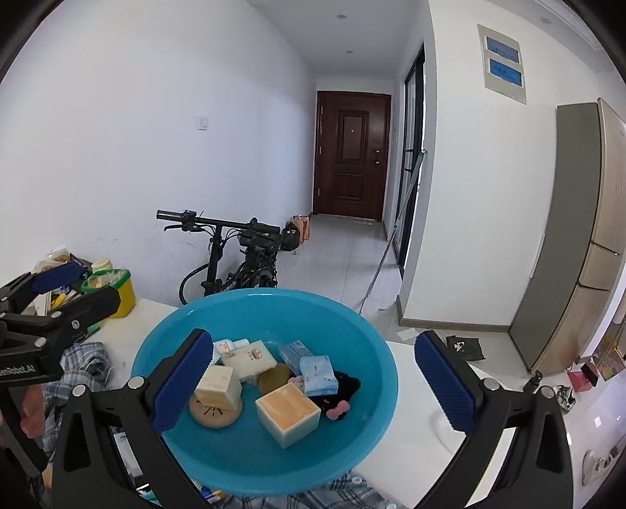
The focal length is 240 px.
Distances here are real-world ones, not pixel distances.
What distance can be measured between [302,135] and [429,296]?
2.594 metres

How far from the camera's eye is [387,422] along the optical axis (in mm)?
196

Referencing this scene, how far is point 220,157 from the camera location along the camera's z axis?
1.333 m

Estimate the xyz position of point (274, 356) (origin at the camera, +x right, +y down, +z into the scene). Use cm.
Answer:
(-6.6, 16.6, 39.7)

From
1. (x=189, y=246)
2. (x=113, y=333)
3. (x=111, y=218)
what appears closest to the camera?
(x=113, y=333)

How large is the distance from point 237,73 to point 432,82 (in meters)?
1.258

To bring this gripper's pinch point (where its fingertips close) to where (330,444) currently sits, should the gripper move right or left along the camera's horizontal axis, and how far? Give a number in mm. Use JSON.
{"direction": "right", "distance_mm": 23}

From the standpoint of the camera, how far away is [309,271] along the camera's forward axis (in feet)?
7.587

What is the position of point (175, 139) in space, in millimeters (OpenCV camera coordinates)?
(-662, -593, 921)

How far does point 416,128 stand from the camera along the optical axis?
185.5 centimetres

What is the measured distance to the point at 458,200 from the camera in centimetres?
117.3

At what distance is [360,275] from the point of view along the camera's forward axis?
2.276 meters

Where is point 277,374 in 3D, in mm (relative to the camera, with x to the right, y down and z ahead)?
(-54, 176, 346)

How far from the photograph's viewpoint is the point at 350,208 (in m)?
4.039

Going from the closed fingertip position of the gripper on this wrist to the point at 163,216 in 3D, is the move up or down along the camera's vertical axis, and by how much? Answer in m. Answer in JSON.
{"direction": "up", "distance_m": 0.200}

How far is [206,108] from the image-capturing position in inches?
41.88

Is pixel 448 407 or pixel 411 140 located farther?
pixel 411 140

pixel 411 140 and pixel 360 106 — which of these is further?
pixel 360 106

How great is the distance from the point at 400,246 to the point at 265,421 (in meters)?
2.484

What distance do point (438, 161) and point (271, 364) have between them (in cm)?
129.8

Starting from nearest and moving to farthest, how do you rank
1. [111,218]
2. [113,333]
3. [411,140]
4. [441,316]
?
[113,333]
[111,218]
[441,316]
[411,140]

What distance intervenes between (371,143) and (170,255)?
11.464 feet

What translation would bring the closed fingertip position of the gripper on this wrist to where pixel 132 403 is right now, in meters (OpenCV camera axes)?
(-0.058, 0.009, -0.079)

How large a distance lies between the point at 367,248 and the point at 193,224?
2.405m

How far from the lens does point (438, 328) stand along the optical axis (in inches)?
60.44

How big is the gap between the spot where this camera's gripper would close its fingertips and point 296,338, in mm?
304

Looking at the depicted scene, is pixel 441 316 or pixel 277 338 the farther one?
pixel 441 316
